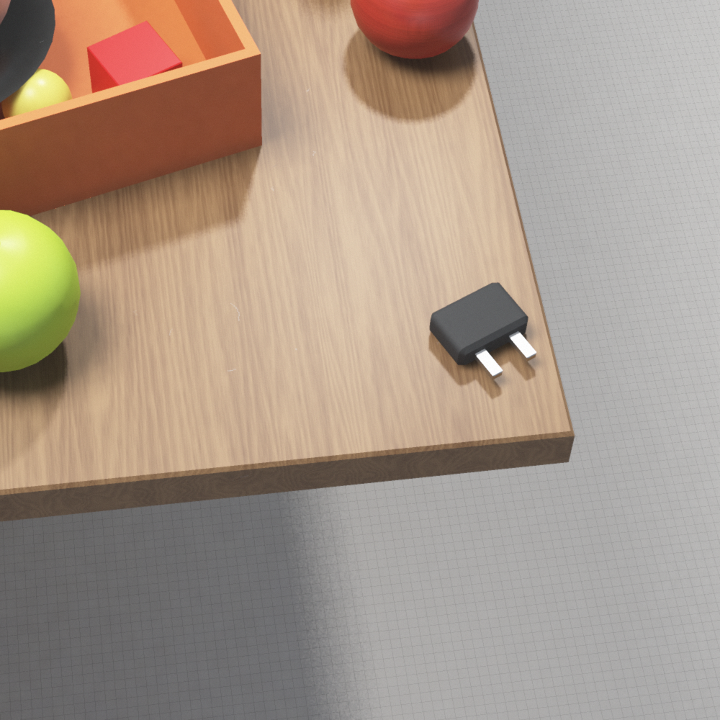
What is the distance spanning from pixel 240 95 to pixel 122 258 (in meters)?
0.111

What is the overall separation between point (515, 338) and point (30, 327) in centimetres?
25.5

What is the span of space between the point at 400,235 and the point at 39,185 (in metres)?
0.201

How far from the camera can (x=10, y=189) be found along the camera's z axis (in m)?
1.045

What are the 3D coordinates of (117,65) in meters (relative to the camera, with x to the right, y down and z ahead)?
(-0.136, -0.166, 1.078)

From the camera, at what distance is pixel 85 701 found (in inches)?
73.03

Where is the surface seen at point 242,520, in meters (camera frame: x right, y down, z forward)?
(-0.121, 0.165, 1.977)

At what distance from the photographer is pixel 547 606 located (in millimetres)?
1931

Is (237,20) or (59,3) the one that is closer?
(237,20)

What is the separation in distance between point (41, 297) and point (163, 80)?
0.148 meters

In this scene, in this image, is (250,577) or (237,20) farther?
(250,577)

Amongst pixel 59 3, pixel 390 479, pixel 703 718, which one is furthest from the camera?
pixel 703 718

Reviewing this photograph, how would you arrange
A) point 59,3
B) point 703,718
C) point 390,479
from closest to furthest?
point 390,479 → point 59,3 → point 703,718

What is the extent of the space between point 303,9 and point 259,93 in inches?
4.79

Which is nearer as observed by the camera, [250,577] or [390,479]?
[390,479]

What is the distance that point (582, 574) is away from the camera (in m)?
1.953

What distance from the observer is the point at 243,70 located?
1.048 meters

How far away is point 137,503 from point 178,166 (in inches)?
8.18

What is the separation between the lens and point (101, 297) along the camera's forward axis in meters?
1.038

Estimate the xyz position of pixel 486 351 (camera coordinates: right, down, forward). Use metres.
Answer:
(0.067, -0.004, 1.014)

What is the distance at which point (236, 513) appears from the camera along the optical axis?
1.981 metres

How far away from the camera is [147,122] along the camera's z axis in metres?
1.048

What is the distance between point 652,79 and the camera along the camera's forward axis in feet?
7.720
